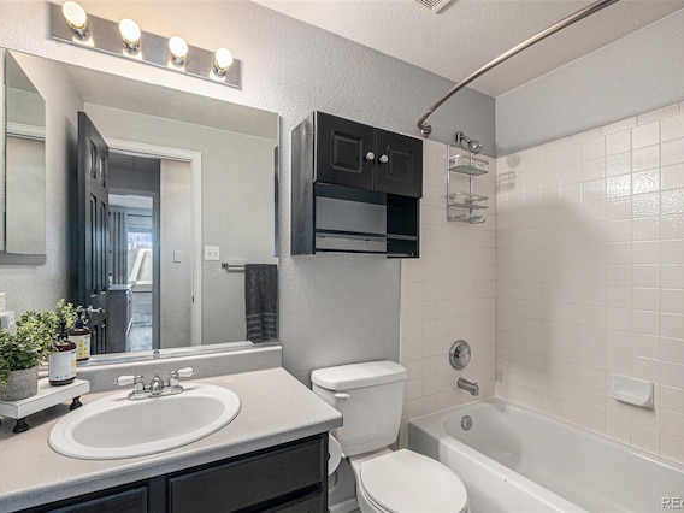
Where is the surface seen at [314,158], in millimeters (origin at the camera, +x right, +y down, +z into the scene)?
(-112, -415, 1497)

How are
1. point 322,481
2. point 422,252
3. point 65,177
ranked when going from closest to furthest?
point 322,481 < point 65,177 < point 422,252

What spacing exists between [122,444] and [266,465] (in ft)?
1.63

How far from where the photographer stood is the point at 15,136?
1185 millimetres

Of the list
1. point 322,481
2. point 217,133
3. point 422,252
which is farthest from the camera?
point 422,252

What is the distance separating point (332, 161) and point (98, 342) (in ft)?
3.77

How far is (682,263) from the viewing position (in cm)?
155

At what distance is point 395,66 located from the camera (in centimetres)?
202

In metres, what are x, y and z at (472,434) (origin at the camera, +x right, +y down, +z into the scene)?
(0.80, 1.08, 2.12)

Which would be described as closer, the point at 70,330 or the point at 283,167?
the point at 70,330

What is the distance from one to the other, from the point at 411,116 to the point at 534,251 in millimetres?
1141

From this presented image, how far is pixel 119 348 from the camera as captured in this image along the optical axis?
1.39 meters

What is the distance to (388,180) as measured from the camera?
1.68 m

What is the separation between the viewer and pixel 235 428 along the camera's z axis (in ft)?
3.36

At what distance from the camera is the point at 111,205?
1.37 meters

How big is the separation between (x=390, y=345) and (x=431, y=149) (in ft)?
3.93

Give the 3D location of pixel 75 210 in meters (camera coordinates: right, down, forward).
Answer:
(-0.97, -0.17, 1.33)

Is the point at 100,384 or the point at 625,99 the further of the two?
the point at 625,99

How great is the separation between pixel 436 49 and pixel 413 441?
85.4 inches

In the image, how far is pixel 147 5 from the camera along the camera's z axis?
1.42m

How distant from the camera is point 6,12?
1.21 metres

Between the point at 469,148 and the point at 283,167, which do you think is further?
the point at 469,148

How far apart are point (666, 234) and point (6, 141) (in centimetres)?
264
